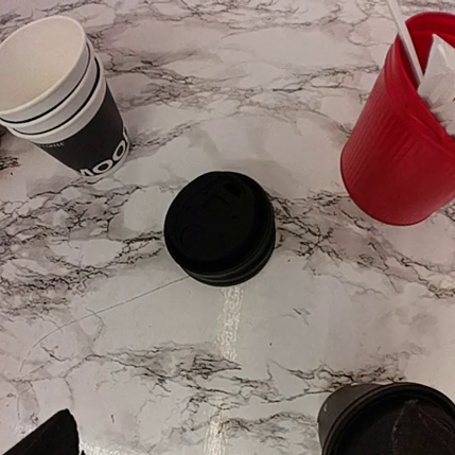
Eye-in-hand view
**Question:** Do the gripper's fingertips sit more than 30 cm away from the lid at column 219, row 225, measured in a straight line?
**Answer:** No

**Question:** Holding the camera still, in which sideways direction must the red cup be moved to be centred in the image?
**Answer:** Left

